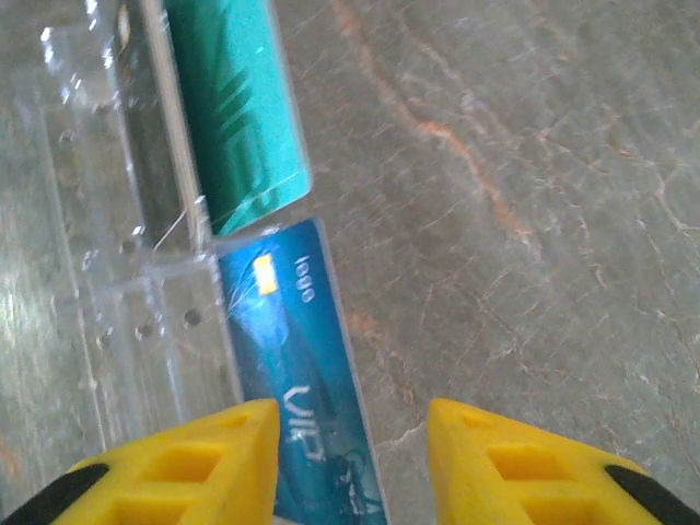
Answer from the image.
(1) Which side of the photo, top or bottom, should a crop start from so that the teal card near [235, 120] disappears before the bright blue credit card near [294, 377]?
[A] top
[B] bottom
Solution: A
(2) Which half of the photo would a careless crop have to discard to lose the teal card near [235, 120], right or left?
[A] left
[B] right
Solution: A
